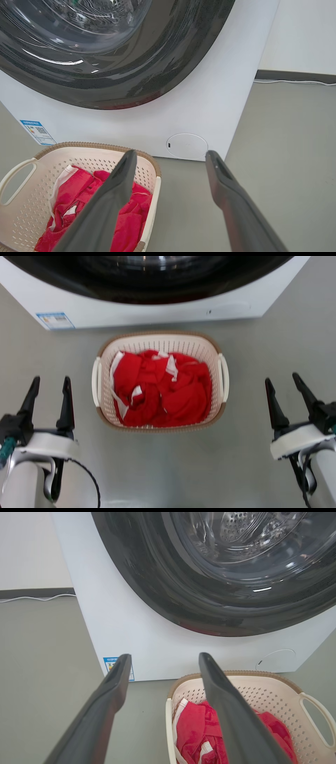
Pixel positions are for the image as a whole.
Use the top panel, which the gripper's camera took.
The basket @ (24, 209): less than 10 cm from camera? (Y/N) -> N.
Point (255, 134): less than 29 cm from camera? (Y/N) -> N.
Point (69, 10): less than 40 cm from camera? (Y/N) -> Y.
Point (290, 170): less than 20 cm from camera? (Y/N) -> N.
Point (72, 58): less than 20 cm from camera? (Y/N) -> N.
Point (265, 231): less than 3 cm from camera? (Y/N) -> N.
